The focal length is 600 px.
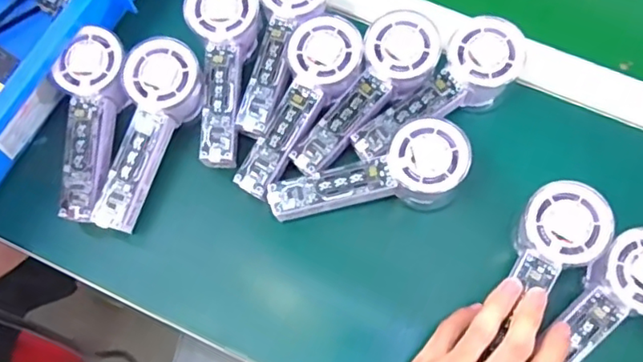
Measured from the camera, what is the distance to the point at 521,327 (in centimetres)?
38.5

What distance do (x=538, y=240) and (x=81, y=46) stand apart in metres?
0.374

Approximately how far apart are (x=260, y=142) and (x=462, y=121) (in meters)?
0.172

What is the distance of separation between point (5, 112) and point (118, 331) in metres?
0.953

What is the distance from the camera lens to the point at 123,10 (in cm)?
52.3

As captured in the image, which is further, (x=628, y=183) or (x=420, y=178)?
(x=628, y=183)

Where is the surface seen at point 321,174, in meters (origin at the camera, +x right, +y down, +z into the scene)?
(0.000, -0.005, 0.447)

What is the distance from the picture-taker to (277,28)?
477 mm

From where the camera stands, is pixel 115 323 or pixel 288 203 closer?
pixel 288 203

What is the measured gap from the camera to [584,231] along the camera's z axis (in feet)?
1.330

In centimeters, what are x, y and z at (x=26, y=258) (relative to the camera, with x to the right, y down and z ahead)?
(-32.9, 8.7, 66.6)

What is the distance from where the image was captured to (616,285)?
15.70 inches

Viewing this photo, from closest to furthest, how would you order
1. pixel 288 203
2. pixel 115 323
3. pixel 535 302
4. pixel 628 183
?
pixel 535 302
pixel 288 203
pixel 628 183
pixel 115 323

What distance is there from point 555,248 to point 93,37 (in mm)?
378

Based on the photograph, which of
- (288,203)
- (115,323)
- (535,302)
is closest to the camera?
(535,302)

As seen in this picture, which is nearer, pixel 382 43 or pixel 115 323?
pixel 382 43

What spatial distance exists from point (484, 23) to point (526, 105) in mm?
83

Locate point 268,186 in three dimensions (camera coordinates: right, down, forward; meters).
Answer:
(-0.039, 0.004, 0.445)

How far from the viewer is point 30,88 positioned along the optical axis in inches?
17.52

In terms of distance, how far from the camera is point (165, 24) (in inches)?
21.42

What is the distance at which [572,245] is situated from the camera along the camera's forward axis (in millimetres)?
405

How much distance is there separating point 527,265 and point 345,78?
193mm

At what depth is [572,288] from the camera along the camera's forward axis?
456mm
